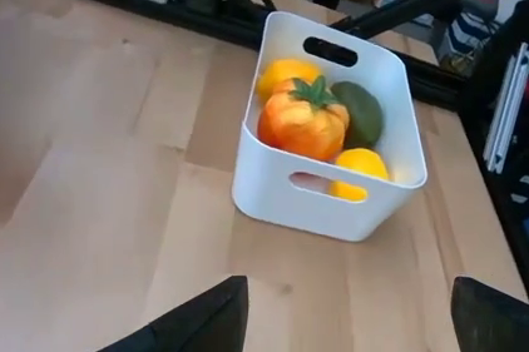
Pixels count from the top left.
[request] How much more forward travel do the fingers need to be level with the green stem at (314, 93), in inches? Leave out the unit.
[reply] 10.3
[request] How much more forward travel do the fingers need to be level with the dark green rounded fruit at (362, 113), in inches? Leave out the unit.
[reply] 11.8
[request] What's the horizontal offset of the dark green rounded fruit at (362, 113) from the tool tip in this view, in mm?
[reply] 32 right
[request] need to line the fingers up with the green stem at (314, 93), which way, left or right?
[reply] left
